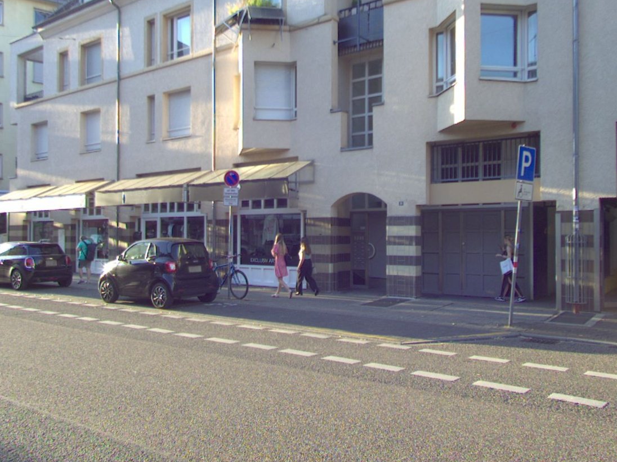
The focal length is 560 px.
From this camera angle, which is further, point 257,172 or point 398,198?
point 257,172

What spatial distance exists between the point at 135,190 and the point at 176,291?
31.3 ft

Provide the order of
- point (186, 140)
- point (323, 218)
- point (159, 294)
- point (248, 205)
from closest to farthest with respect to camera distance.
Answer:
point (159, 294)
point (323, 218)
point (248, 205)
point (186, 140)

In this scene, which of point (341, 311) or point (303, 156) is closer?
point (341, 311)

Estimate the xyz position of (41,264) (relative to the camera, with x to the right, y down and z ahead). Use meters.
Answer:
(-7.86, 0.96, 16.15)

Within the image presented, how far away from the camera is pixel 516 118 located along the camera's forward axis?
12.5m

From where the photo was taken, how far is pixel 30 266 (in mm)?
16100

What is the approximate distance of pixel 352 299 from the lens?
560 inches

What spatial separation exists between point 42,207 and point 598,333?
19676 mm

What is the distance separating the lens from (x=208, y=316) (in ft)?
38.2

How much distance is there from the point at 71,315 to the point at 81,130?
537 inches

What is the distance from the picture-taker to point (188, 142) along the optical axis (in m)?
18.7

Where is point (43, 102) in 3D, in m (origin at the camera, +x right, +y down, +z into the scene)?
(-11.73, -5.52, 24.16)

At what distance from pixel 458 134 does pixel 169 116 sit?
10.7 m

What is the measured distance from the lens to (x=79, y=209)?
20.1 meters

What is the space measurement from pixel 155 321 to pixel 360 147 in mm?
8946

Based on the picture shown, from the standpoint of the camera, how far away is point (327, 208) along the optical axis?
50.7 feet

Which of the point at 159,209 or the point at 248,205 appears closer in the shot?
the point at 248,205

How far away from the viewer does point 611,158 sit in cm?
1157

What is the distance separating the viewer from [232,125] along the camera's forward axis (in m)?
17.6

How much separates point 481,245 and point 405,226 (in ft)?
6.82

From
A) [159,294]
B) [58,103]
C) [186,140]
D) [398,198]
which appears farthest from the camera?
[58,103]

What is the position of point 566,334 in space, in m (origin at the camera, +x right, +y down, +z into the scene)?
(4.27, 1.66, 9.58)
